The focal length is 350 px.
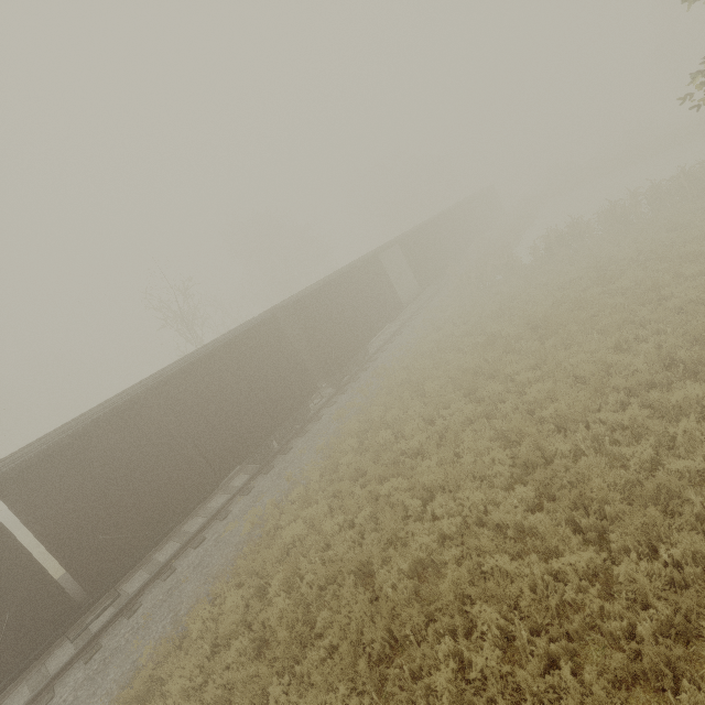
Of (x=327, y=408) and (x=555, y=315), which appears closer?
(x=555, y=315)

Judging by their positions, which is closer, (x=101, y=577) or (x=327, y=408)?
(x=101, y=577)

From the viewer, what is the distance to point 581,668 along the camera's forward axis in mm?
4441

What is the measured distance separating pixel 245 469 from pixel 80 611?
21.1 feet

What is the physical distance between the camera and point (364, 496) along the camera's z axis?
8.89 m

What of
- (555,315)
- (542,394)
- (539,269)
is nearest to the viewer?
(542,394)

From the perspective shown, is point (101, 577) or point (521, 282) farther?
point (521, 282)

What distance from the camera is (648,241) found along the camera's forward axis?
48.2 feet

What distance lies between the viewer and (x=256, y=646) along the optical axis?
7.00 meters

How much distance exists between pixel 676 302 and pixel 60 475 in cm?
1678

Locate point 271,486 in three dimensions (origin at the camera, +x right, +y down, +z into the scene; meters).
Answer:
(-2.77, 4.57, 12.04)

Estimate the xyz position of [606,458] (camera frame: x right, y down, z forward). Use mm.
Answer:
(4896, 2050, 6797)

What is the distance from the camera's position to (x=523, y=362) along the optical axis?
1138 centimetres

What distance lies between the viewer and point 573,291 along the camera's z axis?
14102mm

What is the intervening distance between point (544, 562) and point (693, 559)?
1.86m

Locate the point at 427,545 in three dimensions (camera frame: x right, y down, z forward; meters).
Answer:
(1.47, 3.76, 6.85)

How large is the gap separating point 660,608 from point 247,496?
10713mm

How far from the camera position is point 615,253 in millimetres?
14930

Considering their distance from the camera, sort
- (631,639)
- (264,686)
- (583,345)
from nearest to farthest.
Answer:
(631,639)
(264,686)
(583,345)

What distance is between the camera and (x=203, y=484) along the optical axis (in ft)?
34.9

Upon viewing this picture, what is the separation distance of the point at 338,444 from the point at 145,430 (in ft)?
19.6

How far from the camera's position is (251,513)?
1098cm
